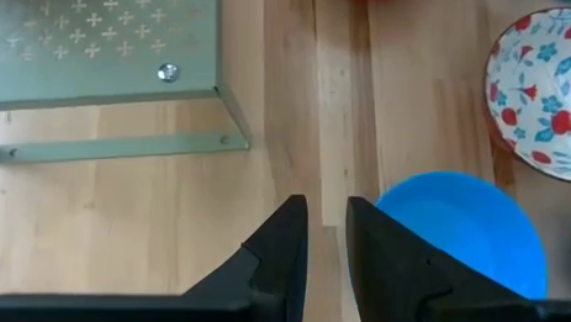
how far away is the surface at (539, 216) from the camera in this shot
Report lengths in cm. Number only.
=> 29.8
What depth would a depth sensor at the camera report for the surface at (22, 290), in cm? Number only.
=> 30.7
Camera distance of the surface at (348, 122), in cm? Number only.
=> 31.9
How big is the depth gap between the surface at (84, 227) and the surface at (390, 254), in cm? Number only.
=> 24.1
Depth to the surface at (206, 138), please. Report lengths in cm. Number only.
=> 32.2
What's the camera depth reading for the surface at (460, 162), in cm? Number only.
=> 30.8
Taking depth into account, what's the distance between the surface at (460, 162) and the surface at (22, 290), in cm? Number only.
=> 34.8
